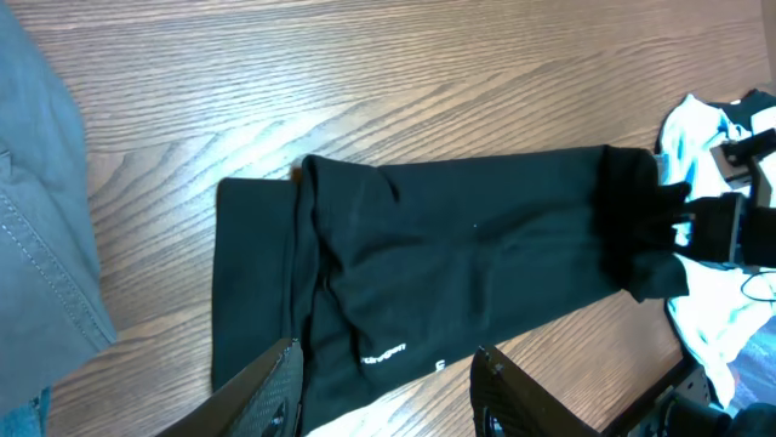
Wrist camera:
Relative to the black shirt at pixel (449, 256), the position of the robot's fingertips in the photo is lower.
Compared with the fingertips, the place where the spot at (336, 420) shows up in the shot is lower.
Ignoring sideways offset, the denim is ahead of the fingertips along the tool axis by 107 mm.
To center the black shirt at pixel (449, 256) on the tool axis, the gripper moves 59 mm right and 131 mm down.
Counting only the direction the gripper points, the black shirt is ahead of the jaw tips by 261 mm.
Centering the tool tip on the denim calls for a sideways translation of 178 mm left.
